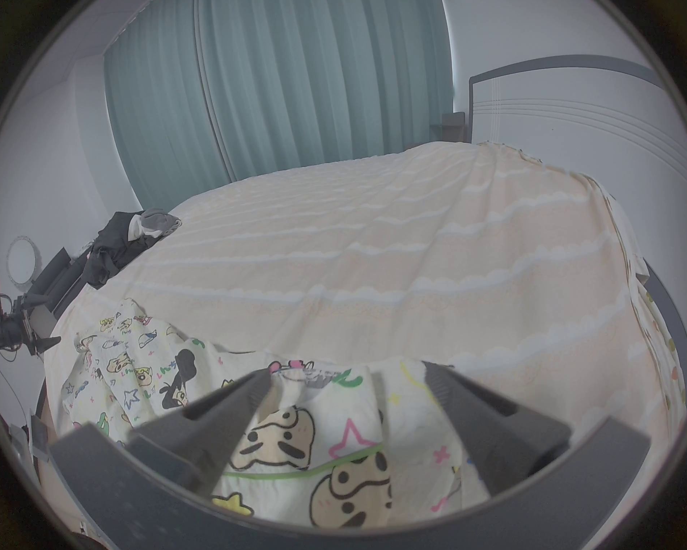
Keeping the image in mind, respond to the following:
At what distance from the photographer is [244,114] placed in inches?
39.61

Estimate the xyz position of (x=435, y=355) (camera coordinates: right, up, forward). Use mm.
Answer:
(68, -59, 124)

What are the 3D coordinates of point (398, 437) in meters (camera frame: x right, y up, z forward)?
(0.030, -0.088, 0.080)

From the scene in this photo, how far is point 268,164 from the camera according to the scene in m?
1.27

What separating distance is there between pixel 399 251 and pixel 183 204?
1443 mm

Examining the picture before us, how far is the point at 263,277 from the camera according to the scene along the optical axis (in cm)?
23.8

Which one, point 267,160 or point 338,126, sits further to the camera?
point 267,160

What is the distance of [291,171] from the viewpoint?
93.0 centimetres

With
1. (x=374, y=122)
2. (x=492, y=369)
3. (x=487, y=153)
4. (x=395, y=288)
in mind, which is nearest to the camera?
(x=492, y=369)

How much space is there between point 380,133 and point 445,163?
3.335 feet

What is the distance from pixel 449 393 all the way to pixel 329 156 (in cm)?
147.5

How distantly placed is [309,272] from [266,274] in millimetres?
64

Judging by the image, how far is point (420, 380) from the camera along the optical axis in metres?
0.10

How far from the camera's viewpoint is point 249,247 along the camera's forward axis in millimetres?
311

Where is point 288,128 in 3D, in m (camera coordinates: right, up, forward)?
(-0.388, 1.032, 1.087)

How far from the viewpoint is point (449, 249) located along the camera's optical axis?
0.19m

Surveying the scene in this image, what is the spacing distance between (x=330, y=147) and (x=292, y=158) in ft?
0.98

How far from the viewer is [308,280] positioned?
0.22 metres

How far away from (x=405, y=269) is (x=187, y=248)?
0.49 metres

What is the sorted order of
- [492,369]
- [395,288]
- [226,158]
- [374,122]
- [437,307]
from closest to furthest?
1. [492,369]
2. [437,307]
3. [395,288]
4. [374,122]
5. [226,158]

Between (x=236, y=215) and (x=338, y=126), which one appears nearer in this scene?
(x=236, y=215)

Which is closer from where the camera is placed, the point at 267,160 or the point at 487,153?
the point at 487,153

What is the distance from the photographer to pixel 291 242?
298 mm
